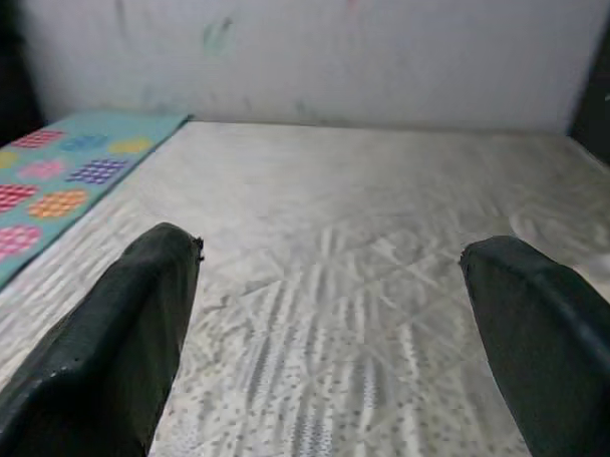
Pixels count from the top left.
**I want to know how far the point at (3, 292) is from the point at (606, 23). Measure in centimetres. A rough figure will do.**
About 147 centimetres apart.

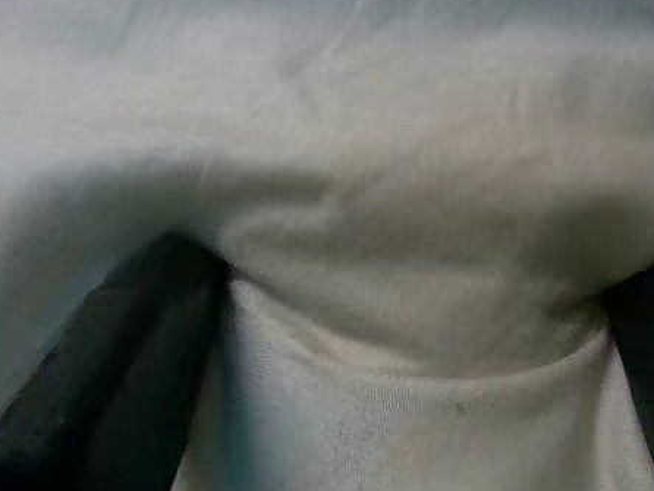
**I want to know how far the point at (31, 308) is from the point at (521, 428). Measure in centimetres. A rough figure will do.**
About 7 centimetres apart.

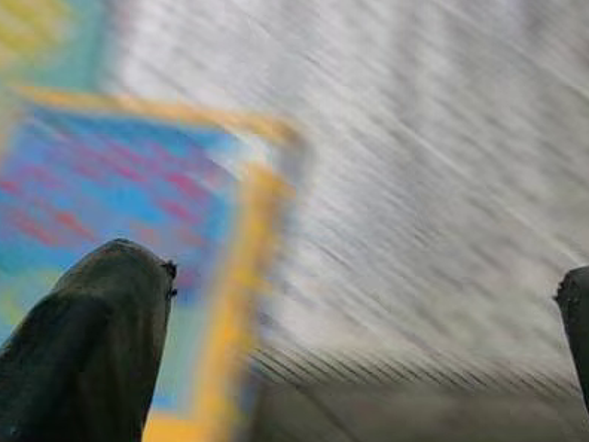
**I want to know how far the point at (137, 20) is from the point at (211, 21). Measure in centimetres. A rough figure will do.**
About 5 centimetres apart.

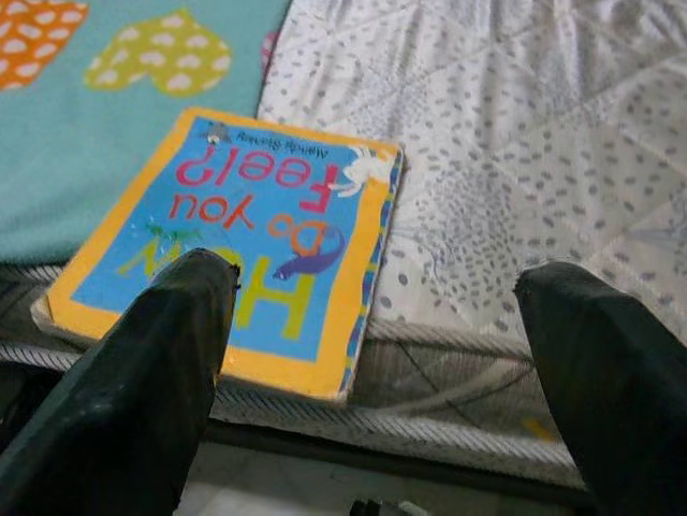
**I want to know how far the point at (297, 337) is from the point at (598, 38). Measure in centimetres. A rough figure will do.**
About 37 centimetres apart.

